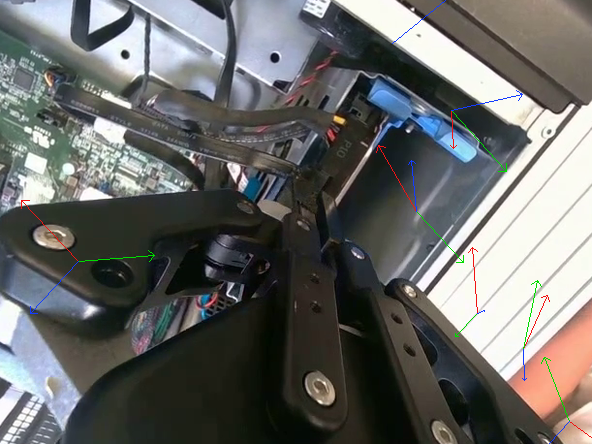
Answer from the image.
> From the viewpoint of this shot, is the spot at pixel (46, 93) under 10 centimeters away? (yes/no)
no
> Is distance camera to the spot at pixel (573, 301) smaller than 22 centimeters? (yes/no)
no
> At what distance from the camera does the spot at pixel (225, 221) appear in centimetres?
10.0
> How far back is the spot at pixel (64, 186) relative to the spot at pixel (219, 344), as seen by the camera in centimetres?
20.7
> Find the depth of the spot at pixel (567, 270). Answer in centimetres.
37.7
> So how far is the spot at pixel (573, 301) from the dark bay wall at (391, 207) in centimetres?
30.5
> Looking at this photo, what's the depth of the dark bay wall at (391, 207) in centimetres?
22.0
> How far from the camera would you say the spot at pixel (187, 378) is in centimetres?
6.4
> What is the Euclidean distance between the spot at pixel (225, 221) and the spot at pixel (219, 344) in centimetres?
3.6
